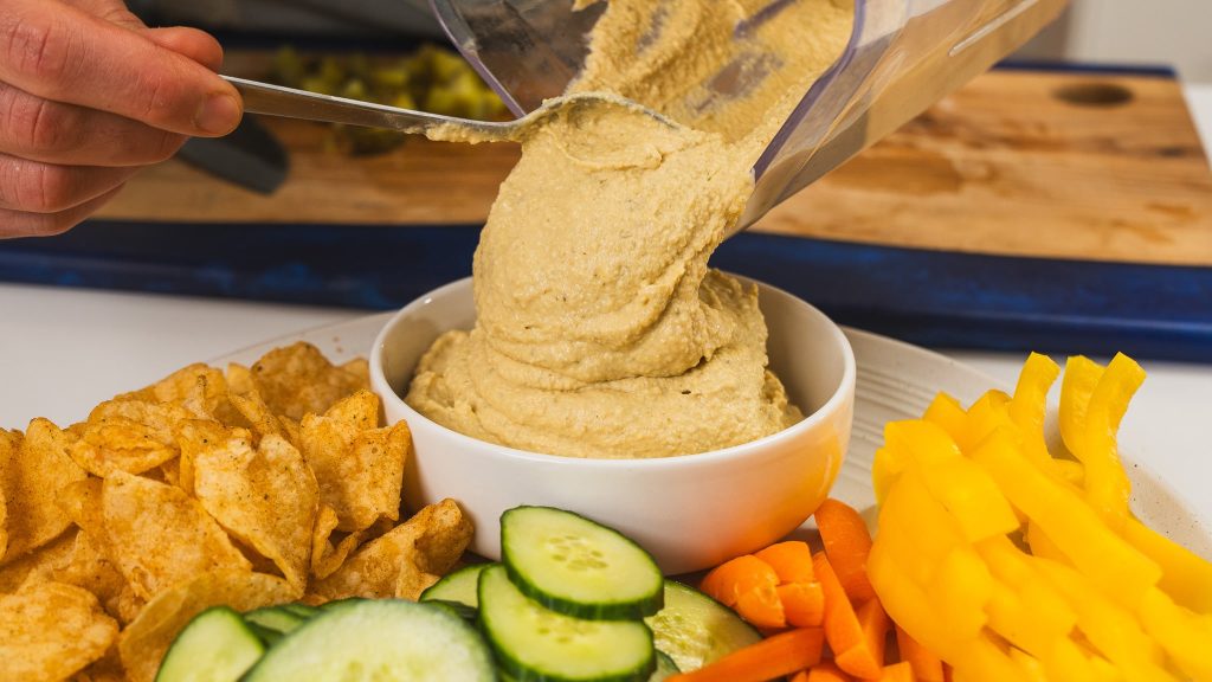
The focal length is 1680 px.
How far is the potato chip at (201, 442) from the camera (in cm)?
47.7
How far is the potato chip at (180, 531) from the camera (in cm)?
46.1
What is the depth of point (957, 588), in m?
0.439
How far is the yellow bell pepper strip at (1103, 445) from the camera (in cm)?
48.3
